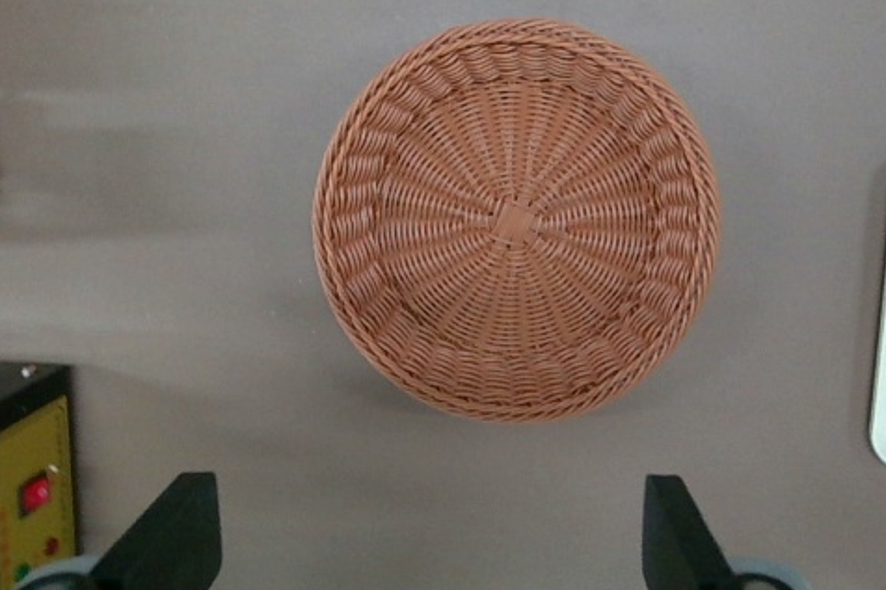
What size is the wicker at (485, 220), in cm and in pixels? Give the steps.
Real size ≈ 28.9 cm
Edge pixels: (313, 220), (717, 220)
Size in the image = 717 − 313 = 404 px
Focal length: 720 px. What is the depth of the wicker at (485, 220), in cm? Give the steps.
Depth = focal length × real size / size in the image = 720 × 28.9 / 404 = 51.5 cm
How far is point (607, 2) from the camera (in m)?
0.547
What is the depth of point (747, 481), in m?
0.606
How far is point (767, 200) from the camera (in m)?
0.569
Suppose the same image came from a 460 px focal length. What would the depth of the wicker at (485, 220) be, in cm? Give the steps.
Depth = focal length × real size / size in the image = 460 × 28.9 / 404 = 32.9 cm
